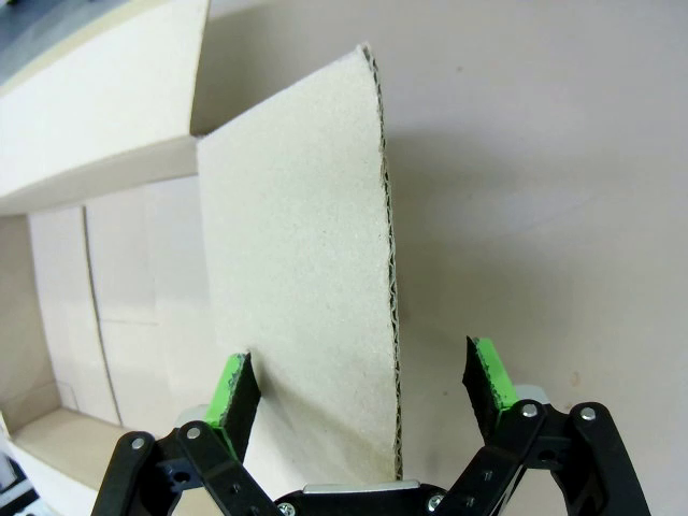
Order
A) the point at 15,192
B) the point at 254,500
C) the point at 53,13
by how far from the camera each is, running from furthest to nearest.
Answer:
1. the point at 53,13
2. the point at 15,192
3. the point at 254,500

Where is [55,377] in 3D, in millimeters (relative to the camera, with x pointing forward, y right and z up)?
(373, -354, -136)

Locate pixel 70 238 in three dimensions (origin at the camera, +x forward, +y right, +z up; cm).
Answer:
(33.0, -27.9, 2.9)

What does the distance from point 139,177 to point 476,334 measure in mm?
268

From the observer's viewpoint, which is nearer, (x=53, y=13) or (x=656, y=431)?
(x=656, y=431)

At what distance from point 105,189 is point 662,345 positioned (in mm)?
461

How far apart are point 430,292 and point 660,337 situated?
178 mm

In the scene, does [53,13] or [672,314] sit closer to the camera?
[672,314]

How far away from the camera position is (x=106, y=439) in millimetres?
325

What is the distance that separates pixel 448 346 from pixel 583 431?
0.174 m

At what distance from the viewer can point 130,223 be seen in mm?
306

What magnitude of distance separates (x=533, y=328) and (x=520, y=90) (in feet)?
0.512

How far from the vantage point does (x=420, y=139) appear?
23.9 cm

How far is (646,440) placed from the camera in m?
0.222

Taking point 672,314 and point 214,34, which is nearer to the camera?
point 672,314

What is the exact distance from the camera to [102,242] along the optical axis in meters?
0.318

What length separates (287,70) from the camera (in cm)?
25.4

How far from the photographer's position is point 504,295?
24.0 centimetres

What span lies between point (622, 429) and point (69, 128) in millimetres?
437

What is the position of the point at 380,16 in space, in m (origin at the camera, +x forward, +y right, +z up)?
(0.233, 0.024, 0.173)

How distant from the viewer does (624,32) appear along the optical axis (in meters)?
0.189

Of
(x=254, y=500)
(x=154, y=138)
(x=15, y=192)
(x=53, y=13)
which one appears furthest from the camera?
(x=53, y=13)

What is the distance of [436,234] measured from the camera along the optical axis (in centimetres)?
24.6
